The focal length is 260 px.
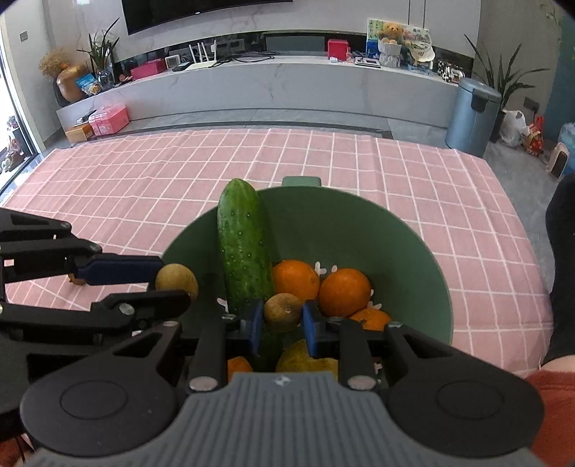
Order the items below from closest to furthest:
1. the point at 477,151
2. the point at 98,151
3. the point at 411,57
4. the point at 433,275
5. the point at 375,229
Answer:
the point at 433,275, the point at 375,229, the point at 98,151, the point at 477,151, the point at 411,57

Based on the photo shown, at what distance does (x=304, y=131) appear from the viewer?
0.444 meters

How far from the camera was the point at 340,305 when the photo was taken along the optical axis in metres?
0.198

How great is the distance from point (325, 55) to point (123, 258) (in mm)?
1807

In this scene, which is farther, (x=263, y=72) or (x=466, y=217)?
(x=263, y=72)

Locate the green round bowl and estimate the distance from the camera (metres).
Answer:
[359, 230], 0.213 metres

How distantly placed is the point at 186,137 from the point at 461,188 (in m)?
0.485

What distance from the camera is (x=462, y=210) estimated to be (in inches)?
11.94

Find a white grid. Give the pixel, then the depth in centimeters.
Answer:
[413, 172], 35.7 centimeters

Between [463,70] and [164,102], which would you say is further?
[164,102]

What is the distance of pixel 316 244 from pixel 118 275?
165 mm

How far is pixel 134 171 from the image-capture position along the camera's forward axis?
0.407 m

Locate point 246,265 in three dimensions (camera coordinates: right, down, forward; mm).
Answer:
(-24, 15, 178)

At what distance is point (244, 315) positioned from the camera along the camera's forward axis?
11.5cm

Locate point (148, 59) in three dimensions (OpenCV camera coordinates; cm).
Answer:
(-104.6, -143.7, 155.0)

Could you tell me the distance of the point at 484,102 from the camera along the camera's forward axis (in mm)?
861

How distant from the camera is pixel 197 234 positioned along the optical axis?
0.199m

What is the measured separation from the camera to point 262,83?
138.5 centimetres

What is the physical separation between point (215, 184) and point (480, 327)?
1.189ft

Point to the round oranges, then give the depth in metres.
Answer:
[343, 291], 0.199 metres

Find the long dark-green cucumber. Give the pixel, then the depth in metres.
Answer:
(242, 247), 0.179 metres
